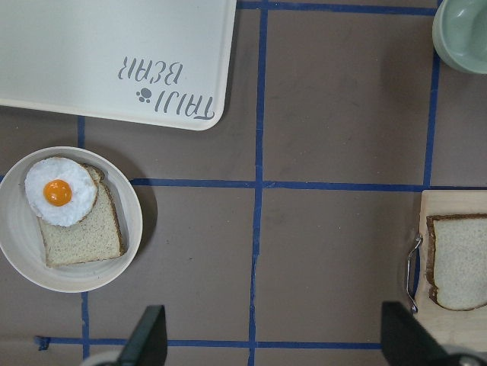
**Question:** i need the depth for the fried egg
**Answer:** The fried egg is at a depth of 459 millimetres.

**Question:** i need the depth for the bread at column 457, row 251
**Answer:** The bread at column 457, row 251 is at a depth of 486 millimetres.

**Question:** How far laterally do the gripper fingers have to travel to be aligned with the bread at column 457, row 251?
**Answer:** Measured left/right from the fingertips, the bread at column 457, row 251 sits 281 millimetres to the right.

**Question:** In the wrist-mounted camera's frame, is an up or a down shift needed to point at the fried egg?
**Answer:** In the camera picture, the vertical way to aim at the fried egg is up.

